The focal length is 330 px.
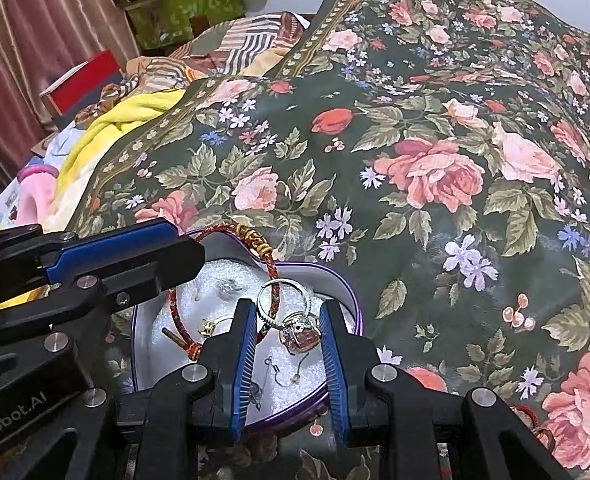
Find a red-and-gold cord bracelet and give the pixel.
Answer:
[262,245]

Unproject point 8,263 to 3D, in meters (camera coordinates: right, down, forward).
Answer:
(-0.109, 0.010, 0.091)

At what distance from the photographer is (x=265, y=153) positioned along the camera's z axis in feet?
0.73

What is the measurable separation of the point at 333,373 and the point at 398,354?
0.07 metres

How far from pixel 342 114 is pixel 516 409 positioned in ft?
0.66

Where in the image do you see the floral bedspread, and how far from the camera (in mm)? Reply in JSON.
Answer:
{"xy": [454, 144], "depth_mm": 181}

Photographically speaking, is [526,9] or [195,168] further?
[526,9]

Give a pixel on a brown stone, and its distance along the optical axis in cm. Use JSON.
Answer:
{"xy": [302, 331], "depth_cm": 12.5}

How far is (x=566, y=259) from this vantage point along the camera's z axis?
0.13 m

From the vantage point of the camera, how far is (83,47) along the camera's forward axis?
3.944 feet

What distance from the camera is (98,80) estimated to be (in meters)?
0.88

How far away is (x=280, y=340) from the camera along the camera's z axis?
12.5 centimetres

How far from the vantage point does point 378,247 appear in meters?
0.16

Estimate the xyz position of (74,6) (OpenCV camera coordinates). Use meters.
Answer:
(-1.080, -1.149, 1.043)

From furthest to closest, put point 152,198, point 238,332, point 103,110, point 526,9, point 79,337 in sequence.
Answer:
point 103,110
point 526,9
point 152,198
point 238,332
point 79,337

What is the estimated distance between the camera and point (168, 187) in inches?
8.57

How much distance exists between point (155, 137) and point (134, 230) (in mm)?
193

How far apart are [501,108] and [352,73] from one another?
21.5 cm

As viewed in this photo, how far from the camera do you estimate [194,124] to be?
259 mm

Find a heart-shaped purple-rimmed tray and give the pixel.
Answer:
(350, 304)

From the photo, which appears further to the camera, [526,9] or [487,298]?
[526,9]
